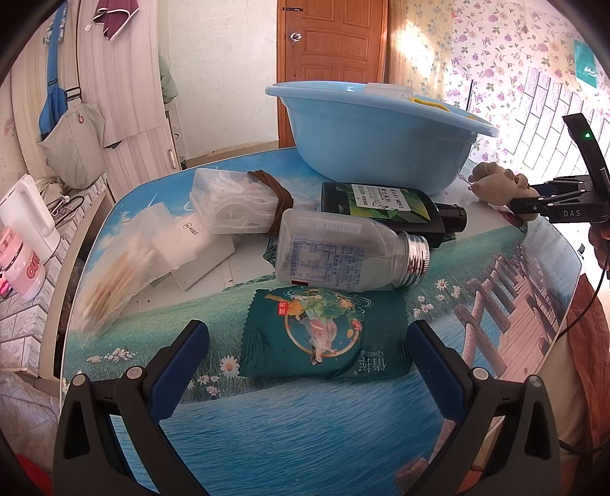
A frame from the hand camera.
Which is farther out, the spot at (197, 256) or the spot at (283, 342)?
The spot at (197, 256).
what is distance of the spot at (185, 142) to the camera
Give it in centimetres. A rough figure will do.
131 centimeters.
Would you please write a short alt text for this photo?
A robot gripper's view of a table with a scenic lakeside print, holding assorted household items in a bright room.
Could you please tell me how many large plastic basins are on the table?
One basin
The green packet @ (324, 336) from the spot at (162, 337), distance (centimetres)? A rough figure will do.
9 centimeters.
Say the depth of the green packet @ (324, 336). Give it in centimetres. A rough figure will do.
11 centimeters.
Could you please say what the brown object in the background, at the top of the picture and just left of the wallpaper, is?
It is a brown door with a round metal knob.
